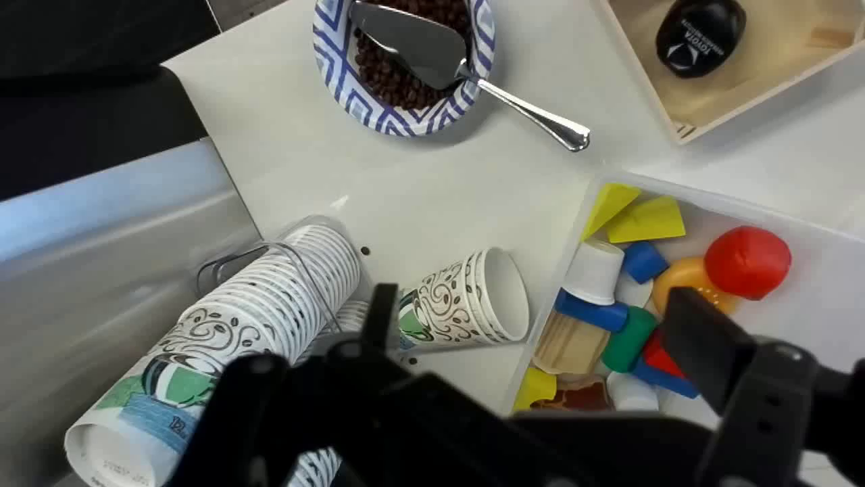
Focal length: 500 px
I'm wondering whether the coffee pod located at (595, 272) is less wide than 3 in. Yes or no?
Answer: Yes
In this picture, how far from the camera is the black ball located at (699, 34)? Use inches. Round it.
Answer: 13 in
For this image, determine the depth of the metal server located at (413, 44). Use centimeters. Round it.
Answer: 41 cm
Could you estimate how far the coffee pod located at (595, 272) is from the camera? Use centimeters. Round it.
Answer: 43 cm
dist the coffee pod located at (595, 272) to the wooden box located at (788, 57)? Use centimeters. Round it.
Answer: 21 cm
